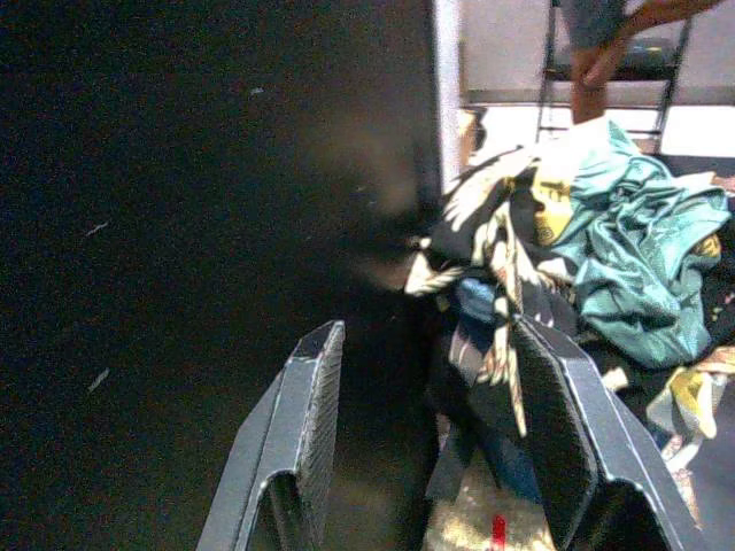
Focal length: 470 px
Depth estimate for the teal garment at pixel 634,247, please. [inches] Roughly is fine. Use a full sentence.

The teal garment at pixel 634,247 lies at roughly 15 in from the camera.

How far off is the surface at 214,282 from whoever took this picture in inches? Roughly is fine. Use a full sentence.

Relative to the camera, the surface at 214,282 sits at a depth of 9 in.

I'd like to know which is nearer the camera: the surface at 404,124 or the surface at 154,82. Use a full sentence.

Comparing how far the surface at 404,124 and the surface at 154,82 are from the camera, the nearer is the surface at 154,82.

How do the surface at 120,327 and the surface at 381,321 compare, which is closer to the camera? Use a full sentence.

Measured from the camera, the closer of the surface at 120,327 and the surface at 381,321 is the surface at 120,327.

How far is the surface at 543,161 from me, looking through this camera in inches? Roughly is fine. Use a full sentence.

In this image, the depth of the surface at 543,161 is roughly 18 in.

Give me the range from the camera to the surface at 142,287. [inches] Roughly is fine. Use a full sentence.

Relative to the camera, the surface at 142,287 sits at a depth of 7 in.

